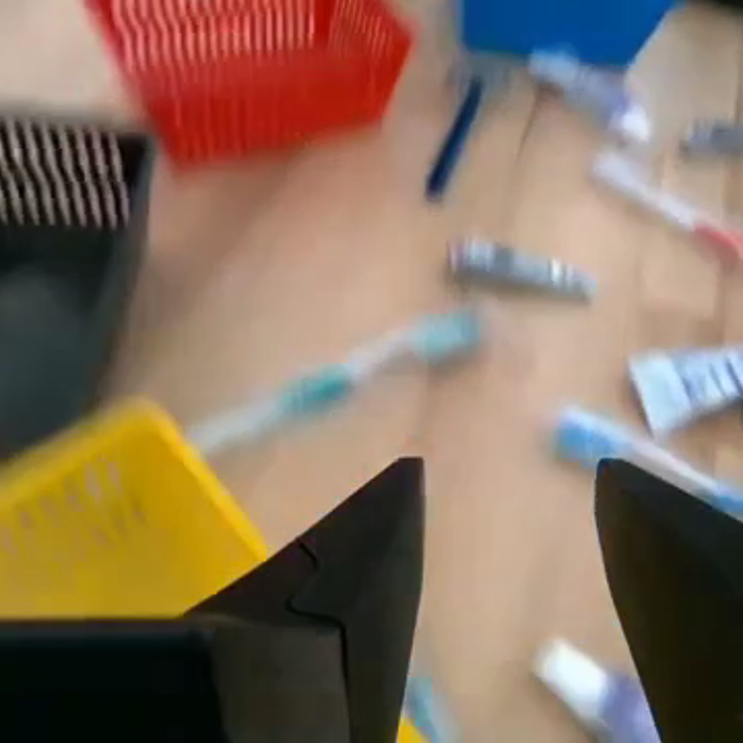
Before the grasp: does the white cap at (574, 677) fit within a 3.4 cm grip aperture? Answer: Yes
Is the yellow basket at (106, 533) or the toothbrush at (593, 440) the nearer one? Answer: The yellow basket
